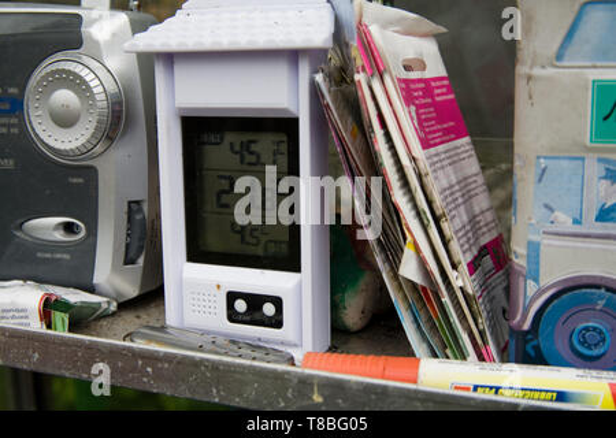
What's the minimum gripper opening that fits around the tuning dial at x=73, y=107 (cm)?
5.3 cm
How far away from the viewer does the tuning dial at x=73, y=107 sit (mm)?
523 mm
